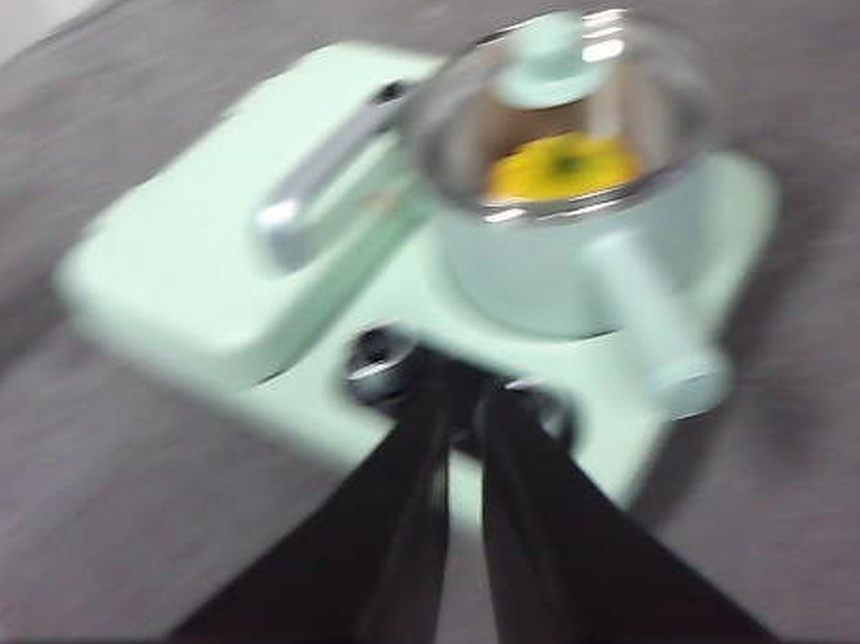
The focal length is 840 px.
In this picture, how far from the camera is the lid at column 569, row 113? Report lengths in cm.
approx. 42.3 cm
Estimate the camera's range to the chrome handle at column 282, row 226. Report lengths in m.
approx. 0.442 m
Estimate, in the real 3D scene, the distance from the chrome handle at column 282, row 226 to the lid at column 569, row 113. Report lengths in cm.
approx. 15.9 cm
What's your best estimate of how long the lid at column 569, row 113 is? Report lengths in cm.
approx. 14.8 cm
